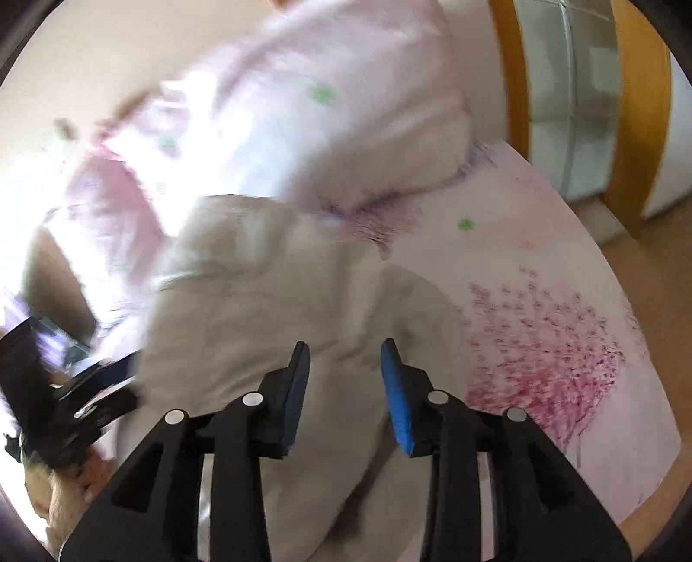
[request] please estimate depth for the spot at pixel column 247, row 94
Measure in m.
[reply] 0.244 metres.
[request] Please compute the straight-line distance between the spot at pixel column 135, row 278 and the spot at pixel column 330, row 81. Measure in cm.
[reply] Estimated: 53.6 centimetres.
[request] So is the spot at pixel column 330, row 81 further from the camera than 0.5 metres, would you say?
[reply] No.
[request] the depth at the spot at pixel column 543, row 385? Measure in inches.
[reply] The spot at pixel column 543, row 385 sits about 7.0 inches away.
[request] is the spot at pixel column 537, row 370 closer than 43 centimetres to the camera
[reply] Yes.
